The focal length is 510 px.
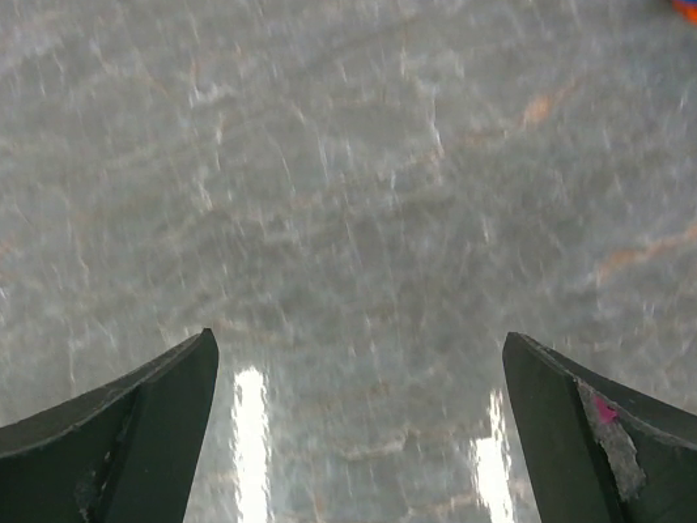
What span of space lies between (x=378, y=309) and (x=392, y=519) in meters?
0.11

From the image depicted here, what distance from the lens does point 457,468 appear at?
0.888 feet

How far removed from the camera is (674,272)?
272 millimetres

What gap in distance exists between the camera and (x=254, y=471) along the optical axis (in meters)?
0.29

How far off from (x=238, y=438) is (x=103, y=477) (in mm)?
217

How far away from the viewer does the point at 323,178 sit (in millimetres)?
313

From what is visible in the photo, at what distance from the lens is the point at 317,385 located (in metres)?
0.29

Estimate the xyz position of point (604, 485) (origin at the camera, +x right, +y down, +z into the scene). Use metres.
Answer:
(0.045, 0.039, 0.086)

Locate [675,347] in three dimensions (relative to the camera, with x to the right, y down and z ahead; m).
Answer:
(0.175, 0.046, 0.265)

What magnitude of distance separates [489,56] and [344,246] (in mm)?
146

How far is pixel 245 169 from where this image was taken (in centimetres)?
32.2

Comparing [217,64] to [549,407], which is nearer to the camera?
[549,407]

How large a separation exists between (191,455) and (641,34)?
330 mm

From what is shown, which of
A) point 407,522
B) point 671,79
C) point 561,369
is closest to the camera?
point 561,369

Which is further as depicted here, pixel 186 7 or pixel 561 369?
pixel 186 7

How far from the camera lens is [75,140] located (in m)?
0.34

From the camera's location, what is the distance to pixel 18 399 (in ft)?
1.04

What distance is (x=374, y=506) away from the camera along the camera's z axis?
0.27 metres

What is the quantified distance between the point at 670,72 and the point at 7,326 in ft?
1.42

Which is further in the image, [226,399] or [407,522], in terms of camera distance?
[226,399]

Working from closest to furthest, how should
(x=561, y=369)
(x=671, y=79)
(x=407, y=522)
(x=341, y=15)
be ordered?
(x=561, y=369) < (x=407, y=522) < (x=671, y=79) < (x=341, y=15)

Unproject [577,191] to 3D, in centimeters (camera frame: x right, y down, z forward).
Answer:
(13.1, -4.0, 28.8)

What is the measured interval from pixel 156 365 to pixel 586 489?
0.09 metres
